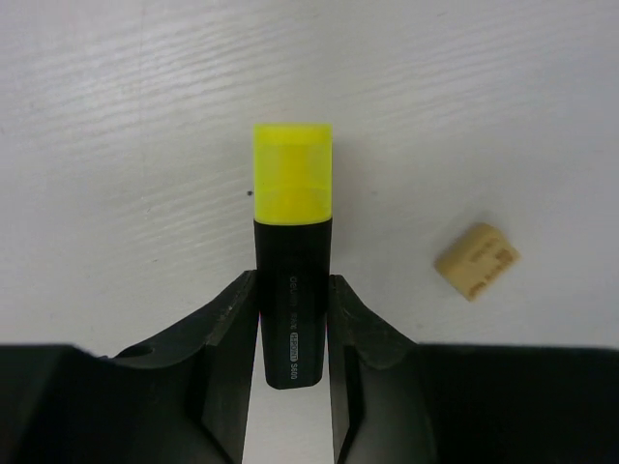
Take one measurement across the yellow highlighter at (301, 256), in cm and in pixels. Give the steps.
Physical size ≈ 2.5 cm
Endpoints: (256, 256), (329, 256)
Size in pixels = 329 − 256 = 73 px
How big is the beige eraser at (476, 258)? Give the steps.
Physical size ≈ 3.3 cm
Endpoints: (450, 282), (504, 234)
Size in pixels = √((504 − 450)² + (282 − 234)²) = 72 px
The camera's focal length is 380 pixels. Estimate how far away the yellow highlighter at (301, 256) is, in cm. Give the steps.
Depth = focal length × physical size / size in pixels = 380 × 2.5 / 73 = 13.0 cm
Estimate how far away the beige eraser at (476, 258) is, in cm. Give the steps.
Depth = focal length × physical size / size in pixels = 380 × 3.3 / 72 = 17.4 cm
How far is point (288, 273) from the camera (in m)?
0.128
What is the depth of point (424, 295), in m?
0.190
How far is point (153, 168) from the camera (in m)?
0.168
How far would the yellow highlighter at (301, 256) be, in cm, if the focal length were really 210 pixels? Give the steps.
Depth = focal length × physical size / size in pixels = 210 × 2.5 / 73 = 7.2 cm
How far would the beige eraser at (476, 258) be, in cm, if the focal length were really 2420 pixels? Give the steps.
Depth = focal length × physical size / size in pixels = 2420 × 3.3 / 72 = 110.9 cm
